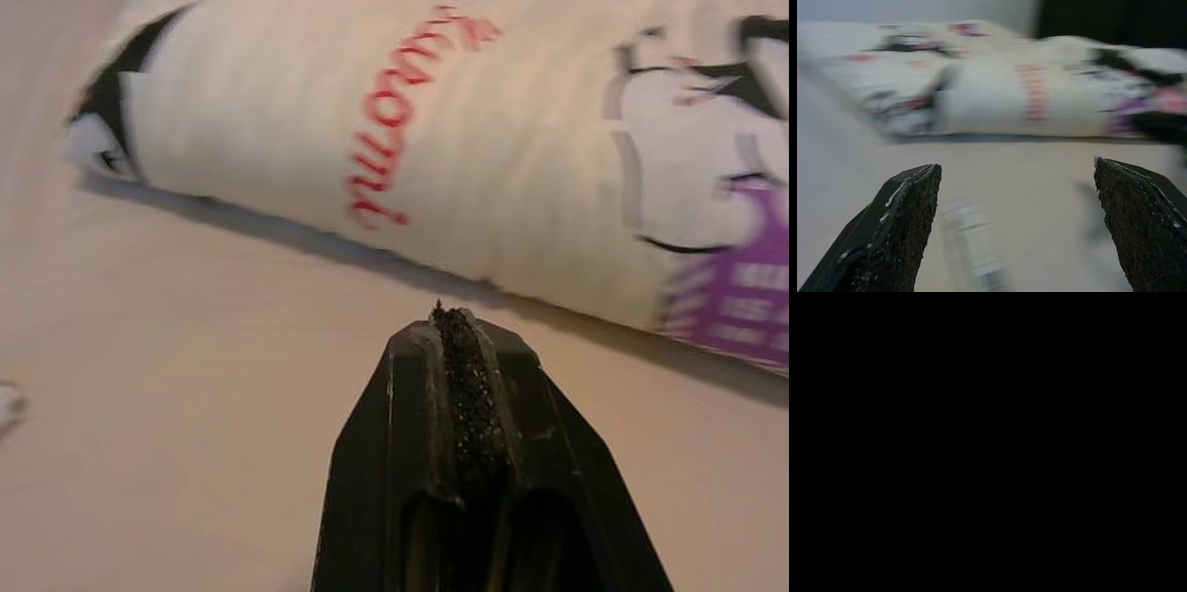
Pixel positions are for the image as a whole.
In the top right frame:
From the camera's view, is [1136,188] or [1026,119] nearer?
[1136,188]

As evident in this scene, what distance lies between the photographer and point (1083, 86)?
40.4 cm

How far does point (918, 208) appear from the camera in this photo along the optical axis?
3.21 inches

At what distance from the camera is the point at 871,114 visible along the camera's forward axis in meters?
0.399

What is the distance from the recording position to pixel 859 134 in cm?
36.3

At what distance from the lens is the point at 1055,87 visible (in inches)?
15.33

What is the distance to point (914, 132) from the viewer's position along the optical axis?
0.362 metres

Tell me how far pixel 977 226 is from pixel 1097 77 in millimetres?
327

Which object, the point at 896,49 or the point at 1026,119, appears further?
the point at 896,49

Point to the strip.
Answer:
(971,248)

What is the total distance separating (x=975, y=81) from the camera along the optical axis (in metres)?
0.359

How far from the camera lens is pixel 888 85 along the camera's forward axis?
0.410m

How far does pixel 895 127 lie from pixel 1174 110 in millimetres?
467

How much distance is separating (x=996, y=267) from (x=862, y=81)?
383mm

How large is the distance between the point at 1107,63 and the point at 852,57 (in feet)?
1.710

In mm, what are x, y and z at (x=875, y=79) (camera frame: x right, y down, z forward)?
(-207, -119, 428)

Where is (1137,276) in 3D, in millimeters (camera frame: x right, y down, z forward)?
(42, 38, 73)

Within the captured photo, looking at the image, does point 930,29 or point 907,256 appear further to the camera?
point 930,29
